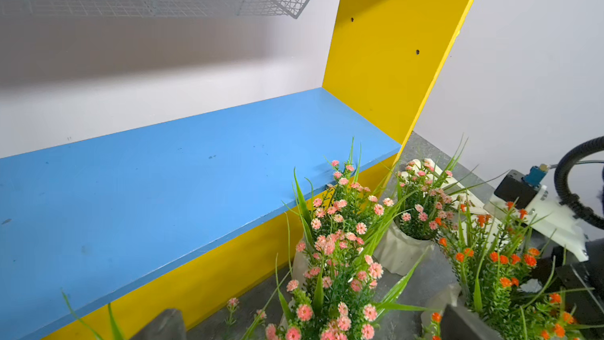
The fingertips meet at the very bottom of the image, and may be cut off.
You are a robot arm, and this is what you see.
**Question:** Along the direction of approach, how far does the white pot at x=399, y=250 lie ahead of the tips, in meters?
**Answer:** Still 0.245 meters.

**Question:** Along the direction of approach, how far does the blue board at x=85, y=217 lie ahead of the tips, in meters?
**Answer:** Still 0.144 meters.

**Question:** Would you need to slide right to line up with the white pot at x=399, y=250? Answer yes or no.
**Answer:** yes

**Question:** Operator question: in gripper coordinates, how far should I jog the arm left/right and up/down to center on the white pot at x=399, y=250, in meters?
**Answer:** To center the white pot at x=399, y=250 on the tool axis, the gripper moves 0.135 meters right and 0.190 meters down.

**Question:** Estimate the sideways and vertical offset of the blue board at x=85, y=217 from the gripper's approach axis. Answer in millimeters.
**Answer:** In the gripper frame, pointing the fingers straight at the blue board at x=85, y=217 calls for a shift of 209 millimeters left and 61 millimeters down.

